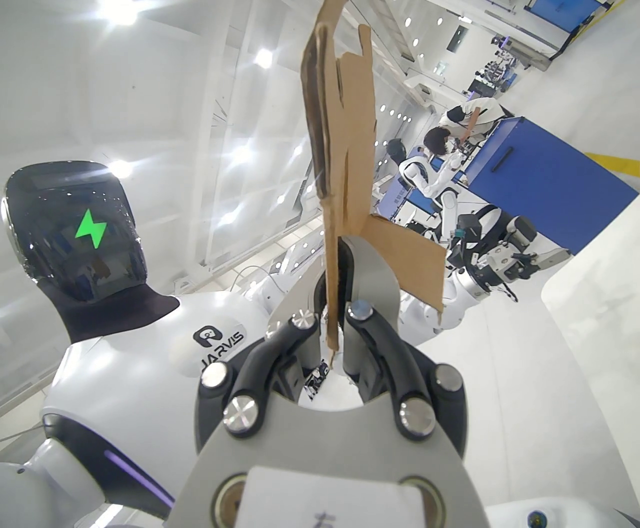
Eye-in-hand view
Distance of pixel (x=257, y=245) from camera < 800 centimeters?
Yes.

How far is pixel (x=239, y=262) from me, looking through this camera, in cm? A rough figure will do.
The depth is 621 centimeters.

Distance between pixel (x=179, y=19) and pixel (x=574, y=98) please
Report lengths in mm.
5345 millimeters or so.

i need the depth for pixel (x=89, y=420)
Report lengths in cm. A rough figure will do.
It's 21 centimeters away.

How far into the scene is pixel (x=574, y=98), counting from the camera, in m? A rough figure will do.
2.78 meters.

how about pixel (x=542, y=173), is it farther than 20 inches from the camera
Yes.

